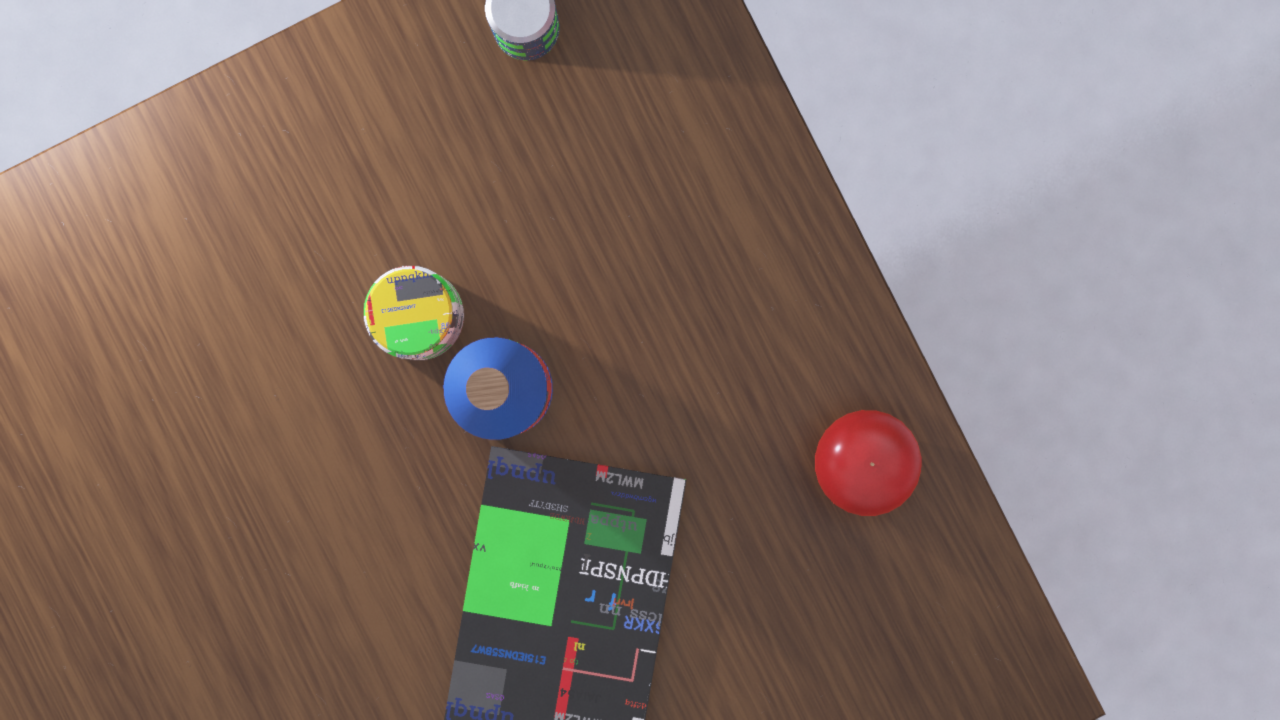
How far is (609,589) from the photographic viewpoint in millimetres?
2445

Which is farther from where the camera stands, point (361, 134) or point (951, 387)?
point (951, 387)

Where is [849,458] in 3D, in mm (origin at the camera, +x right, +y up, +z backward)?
(163, -77, -2390)

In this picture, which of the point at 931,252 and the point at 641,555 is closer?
the point at 641,555

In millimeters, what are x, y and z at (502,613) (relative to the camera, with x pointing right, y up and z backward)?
(-110, -202, -2445)

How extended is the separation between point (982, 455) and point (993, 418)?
4.1 centimetres

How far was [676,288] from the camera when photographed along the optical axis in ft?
8.09

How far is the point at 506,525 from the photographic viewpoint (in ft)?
8.02

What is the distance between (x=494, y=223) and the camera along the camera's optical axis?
2.47 metres

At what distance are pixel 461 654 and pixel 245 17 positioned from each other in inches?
41.69

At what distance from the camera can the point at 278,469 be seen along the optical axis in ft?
8.09

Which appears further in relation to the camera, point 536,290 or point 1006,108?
point 1006,108

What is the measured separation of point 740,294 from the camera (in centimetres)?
246.6

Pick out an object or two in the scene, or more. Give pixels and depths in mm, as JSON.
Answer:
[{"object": "can", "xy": [523, 26], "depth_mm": 2334}]

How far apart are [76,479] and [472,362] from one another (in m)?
0.41

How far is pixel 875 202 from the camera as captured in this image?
327.0 cm

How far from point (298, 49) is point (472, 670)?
0.52 meters

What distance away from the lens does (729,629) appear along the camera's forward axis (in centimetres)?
246.4
